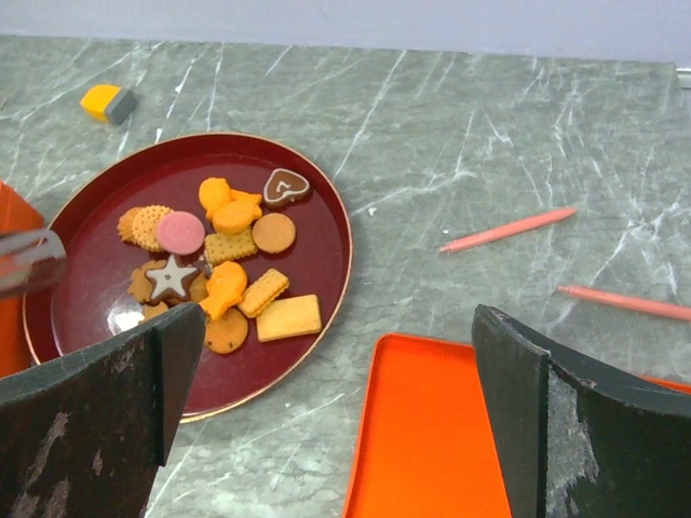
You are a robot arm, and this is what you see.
Where would the orange cookie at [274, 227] be in the camera's coordinate system (x right, y down, z forward)? Give x, y, z in cm.

[-7.8, -2.9, 45.4]

